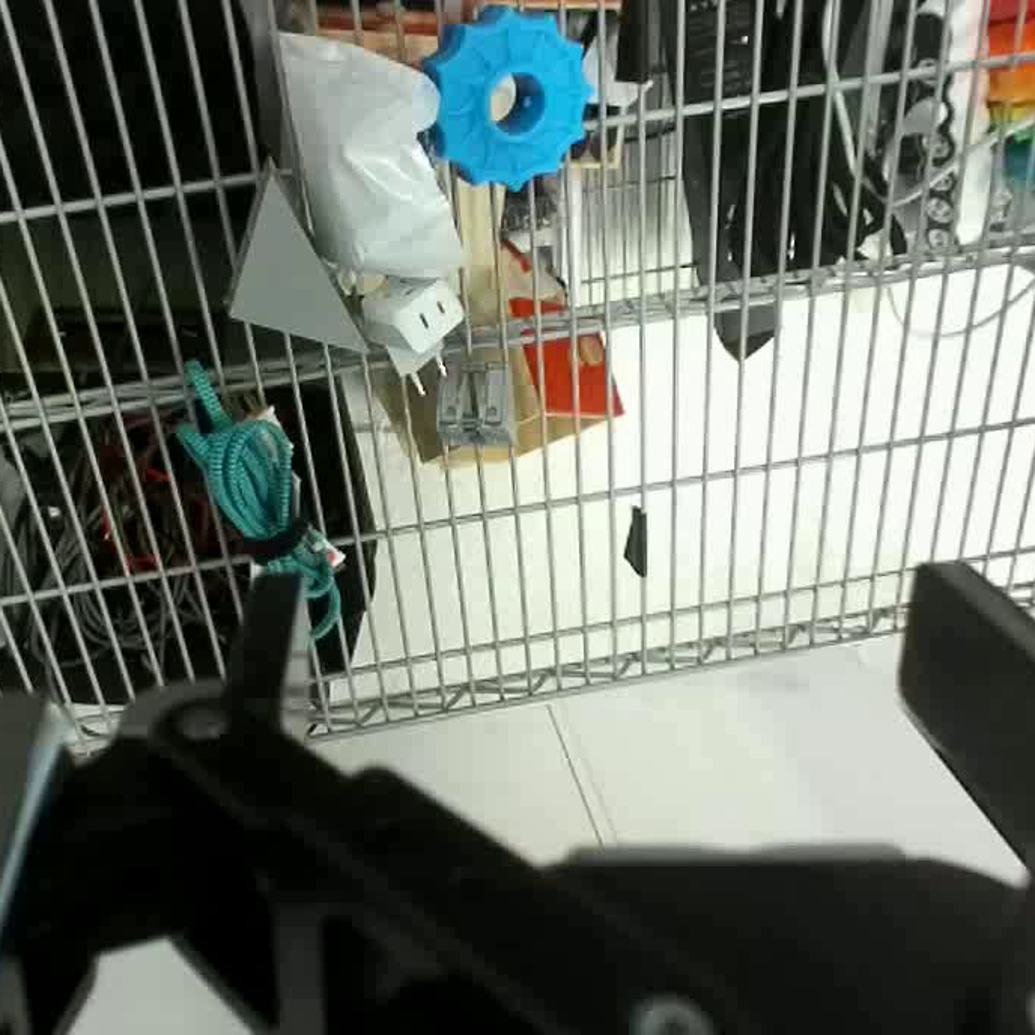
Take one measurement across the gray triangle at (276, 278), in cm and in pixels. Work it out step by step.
Real size ≈ 4.9 cm
Endpoints: (231, 303), (317, 257)
Size in the image = √((317 - 231)² + (303 - 257)²) = 98 px
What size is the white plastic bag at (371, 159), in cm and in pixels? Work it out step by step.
Real size ≈ 10.5 cm
Endpoints: (354, 47), (389, 274)
Size in the image = √((389 - 354)² + (274 - 47)²) = 230 px
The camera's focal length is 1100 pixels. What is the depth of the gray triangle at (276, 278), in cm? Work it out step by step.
Depth = focal length × real size / size in the image = 1100 × 4.9 / 98 = 55.0 cm
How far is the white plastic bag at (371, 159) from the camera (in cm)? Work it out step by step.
Depth = focal length × real size / size in the image = 1100 × 10.5 / 230 = 50.2 cm
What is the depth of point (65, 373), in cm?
61.7
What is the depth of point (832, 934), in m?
0.086
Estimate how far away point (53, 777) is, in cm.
10.5
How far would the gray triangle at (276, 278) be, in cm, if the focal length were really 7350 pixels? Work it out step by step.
Depth = focal length × real size / size in the image = 7350 × 4.9 / 98 = 367.5 cm
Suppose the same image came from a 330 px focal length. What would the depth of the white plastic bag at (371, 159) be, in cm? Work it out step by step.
Depth = focal length × real size / size in the image = 330 × 10.5 / 230 = 15.1 cm
